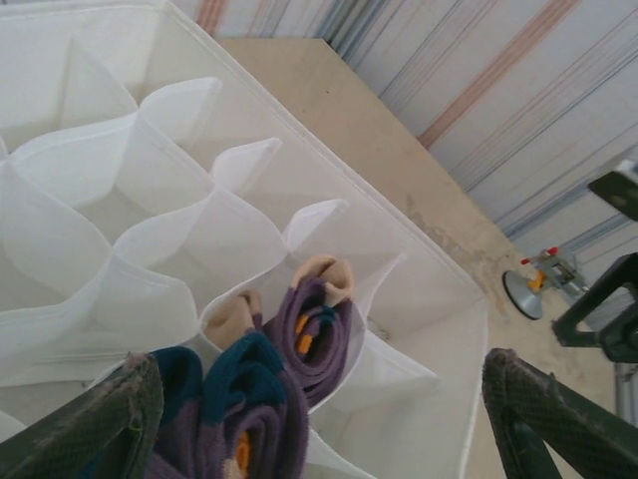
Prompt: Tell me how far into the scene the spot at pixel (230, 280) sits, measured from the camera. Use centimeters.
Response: 27.4

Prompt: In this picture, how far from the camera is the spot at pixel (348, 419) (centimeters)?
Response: 28.7

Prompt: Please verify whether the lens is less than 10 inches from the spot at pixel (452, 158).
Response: No

